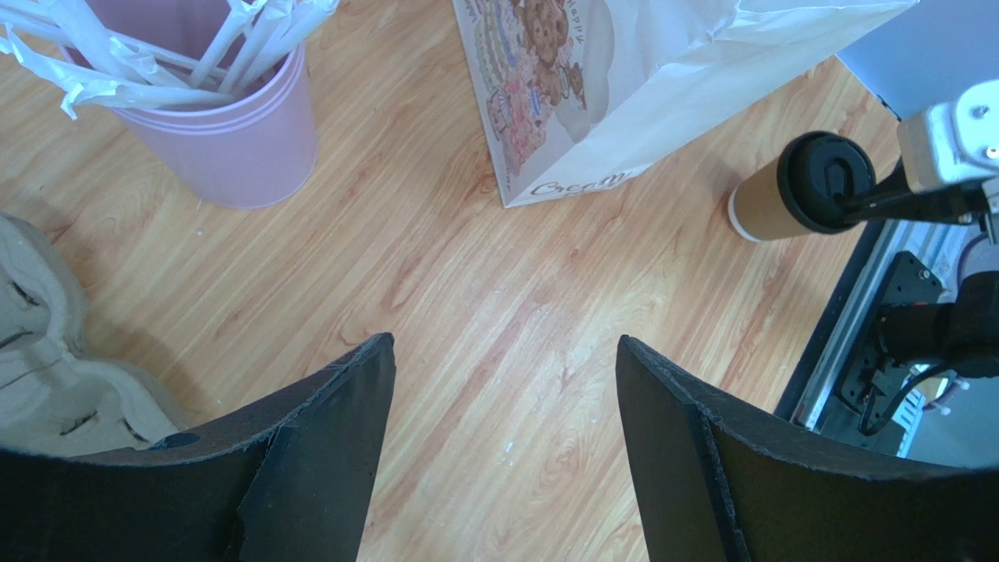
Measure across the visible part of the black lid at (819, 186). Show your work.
Actual span ≈ 8.0 cm
Endpoints: (801, 223), (845, 138)
Span in pixels = √((845 − 801)² + (223 − 138)²) = 96 px
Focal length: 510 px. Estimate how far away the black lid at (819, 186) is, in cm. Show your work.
Distance = focal length × actual span ÷ span in pixels = 510 × 8.0 ÷ 96 = 42.5 cm
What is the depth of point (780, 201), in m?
0.424
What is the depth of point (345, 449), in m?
0.103
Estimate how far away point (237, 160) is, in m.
0.294
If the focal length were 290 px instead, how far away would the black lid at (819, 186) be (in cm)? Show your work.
Distance = focal length × actual span ÷ span in pixels = 290 × 8.0 ÷ 96 = 24.2 cm
